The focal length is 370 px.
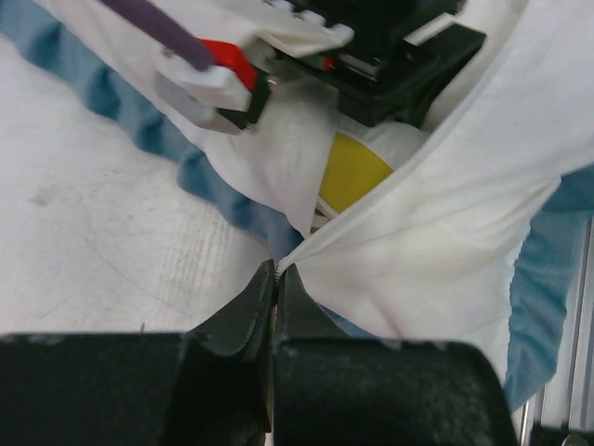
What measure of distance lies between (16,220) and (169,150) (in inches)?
4.97

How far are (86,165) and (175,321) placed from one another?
14.2 centimetres

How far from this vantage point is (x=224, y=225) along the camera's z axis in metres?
0.30

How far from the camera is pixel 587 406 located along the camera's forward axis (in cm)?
33.8

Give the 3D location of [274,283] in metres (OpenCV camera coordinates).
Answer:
(-0.007, 0.019, 0.117)

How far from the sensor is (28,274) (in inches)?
10.71

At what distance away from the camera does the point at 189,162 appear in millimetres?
283

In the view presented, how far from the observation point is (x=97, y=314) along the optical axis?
27.8cm

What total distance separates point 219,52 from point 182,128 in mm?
163

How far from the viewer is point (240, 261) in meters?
0.29

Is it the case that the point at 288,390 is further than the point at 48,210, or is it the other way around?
the point at 48,210

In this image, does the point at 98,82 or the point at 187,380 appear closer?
the point at 187,380

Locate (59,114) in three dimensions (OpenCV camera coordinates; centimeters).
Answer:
(-18.8, -8.8, 28.7)

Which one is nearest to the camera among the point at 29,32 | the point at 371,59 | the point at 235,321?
the point at 235,321

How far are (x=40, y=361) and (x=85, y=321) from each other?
11.32 inches

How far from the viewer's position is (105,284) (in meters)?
0.28

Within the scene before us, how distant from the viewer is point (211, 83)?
12.6cm

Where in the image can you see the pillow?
(355, 172)
